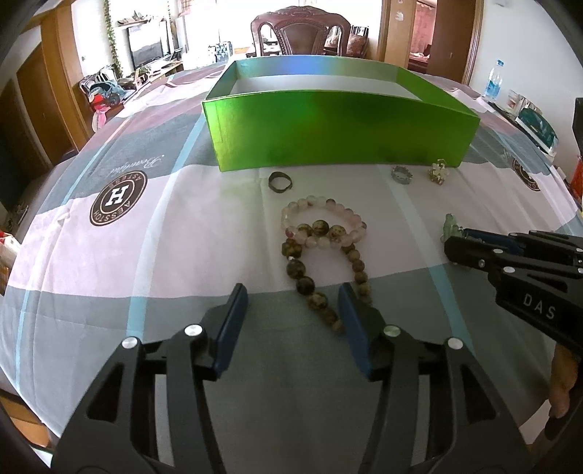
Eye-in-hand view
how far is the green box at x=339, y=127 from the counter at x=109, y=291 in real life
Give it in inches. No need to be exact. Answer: The estimated distance from the green box at x=339, y=127 to the counter at x=109, y=291 is 9 inches.
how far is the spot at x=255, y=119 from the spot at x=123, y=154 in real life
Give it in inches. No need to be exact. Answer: The estimated distance from the spot at x=255, y=119 to the spot at x=123, y=154 is 9 inches.
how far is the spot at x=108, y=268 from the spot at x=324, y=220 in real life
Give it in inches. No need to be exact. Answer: The estimated distance from the spot at x=108, y=268 to the spot at x=324, y=220 is 7 inches.
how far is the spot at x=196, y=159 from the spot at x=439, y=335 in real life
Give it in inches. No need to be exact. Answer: The estimated distance from the spot at x=196, y=159 to the spot at x=439, y=335 is 10 inches.
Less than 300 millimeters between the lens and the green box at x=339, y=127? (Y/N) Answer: Y
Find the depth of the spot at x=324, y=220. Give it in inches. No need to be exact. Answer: The spot at x=324, y=220 appears at a camera distance of 6 inches.
